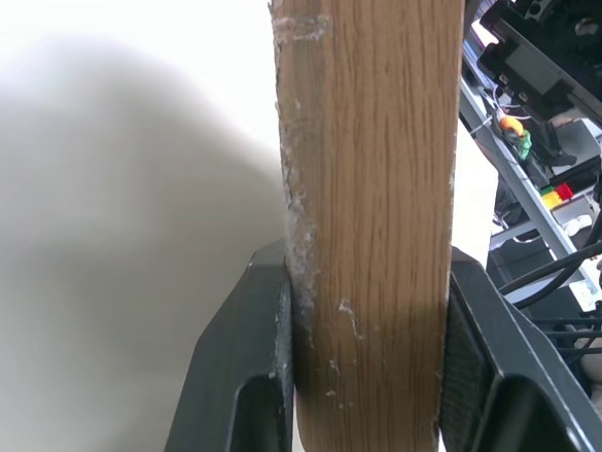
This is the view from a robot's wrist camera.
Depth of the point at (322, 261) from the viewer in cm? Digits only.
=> 6.3
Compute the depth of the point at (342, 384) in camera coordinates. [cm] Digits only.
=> 6.8
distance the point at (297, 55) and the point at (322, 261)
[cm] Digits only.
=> 3.1
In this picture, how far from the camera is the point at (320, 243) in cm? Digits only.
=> 6.3
